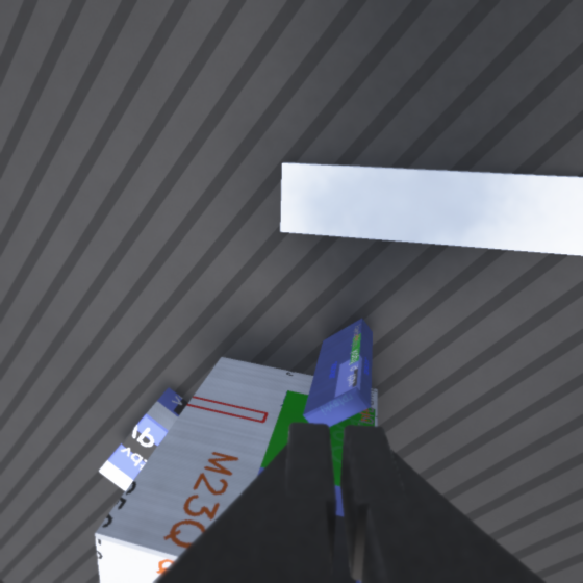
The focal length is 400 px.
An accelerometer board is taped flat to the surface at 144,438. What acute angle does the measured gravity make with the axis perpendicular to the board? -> 0°
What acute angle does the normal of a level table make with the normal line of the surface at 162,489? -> 90°
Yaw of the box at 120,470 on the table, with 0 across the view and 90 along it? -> 51°
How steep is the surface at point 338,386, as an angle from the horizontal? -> 90°
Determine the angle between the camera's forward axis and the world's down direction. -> 24°
